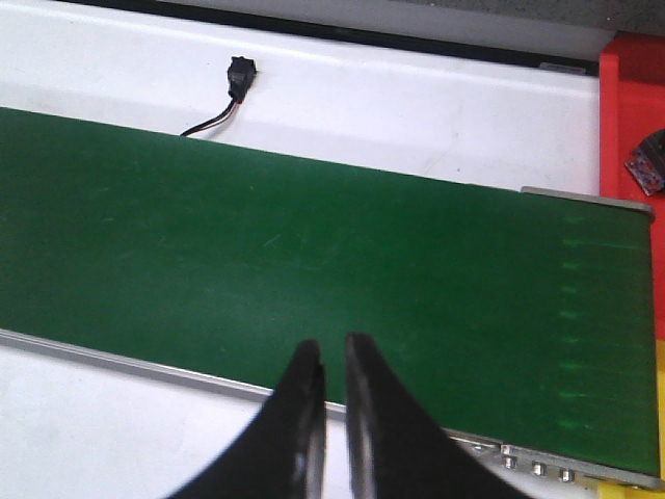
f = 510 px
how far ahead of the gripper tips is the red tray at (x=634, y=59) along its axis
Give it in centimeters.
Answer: 34.7 centimeters
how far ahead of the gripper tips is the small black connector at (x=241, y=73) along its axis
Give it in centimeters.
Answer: 36.7 centimeters
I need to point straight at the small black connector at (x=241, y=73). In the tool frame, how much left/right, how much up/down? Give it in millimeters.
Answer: 82 millimeters to the left; 48 millimeters up
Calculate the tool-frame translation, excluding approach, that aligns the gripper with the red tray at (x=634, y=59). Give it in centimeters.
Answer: 24.2 centimeters to the right; 5.9 centimeters up
